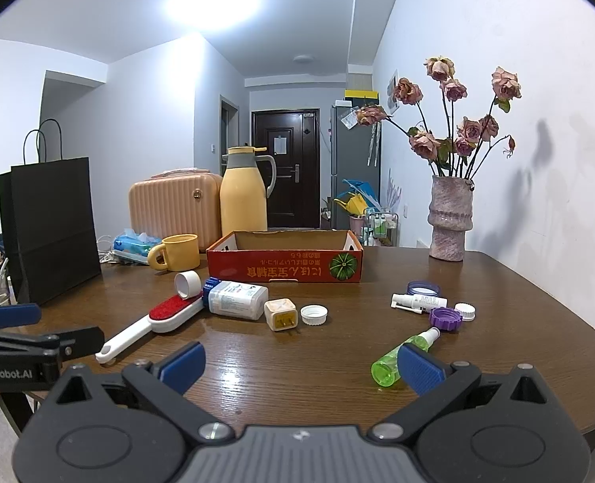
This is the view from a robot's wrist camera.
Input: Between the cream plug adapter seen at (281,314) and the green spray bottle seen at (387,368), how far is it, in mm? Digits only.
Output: 181
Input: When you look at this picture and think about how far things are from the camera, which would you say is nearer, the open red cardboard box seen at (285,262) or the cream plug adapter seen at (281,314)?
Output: cream plug adapter
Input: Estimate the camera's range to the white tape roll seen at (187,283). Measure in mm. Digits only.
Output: 449
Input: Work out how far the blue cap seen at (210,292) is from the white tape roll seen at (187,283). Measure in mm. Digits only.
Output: 40
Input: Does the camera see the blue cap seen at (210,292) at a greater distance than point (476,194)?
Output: no
